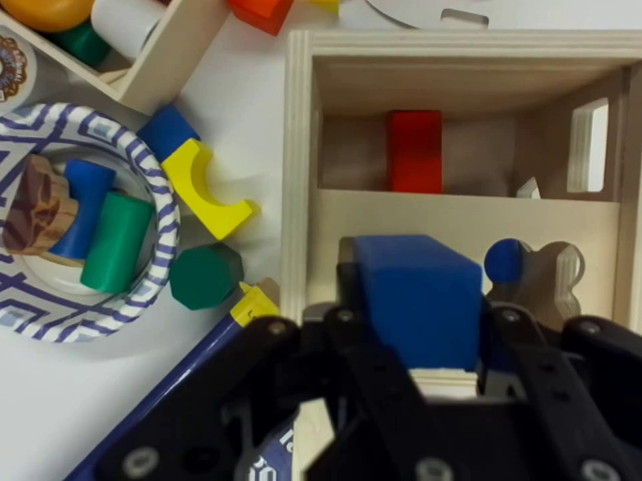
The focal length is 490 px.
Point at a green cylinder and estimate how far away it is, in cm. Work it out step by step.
Pixel: (117, 243)
Edges: (101, 291), (131, 197)
Span in pixels = sqrt((131 - 101)^2 + (291 - 197)^2) = 99 px
True span ≈ 6.0 cm
Depth = focal length * true span / span in pixels = 490 * 6.0 / 99 = 29.7 cm
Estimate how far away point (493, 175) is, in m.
0.302
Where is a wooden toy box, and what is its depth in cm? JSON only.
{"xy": [296, 168], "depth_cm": 18.0}
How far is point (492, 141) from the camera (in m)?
0.300
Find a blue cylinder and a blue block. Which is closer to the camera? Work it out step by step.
Blue cylinder: pixel (89, 201), depth ≈ 29.4 cm
Blue block: pixel (423, 288), depth ≈ 13.4 cm
Comparison: 13.4 < 29.4
Closer: blue block
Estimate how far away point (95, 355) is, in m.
0.342
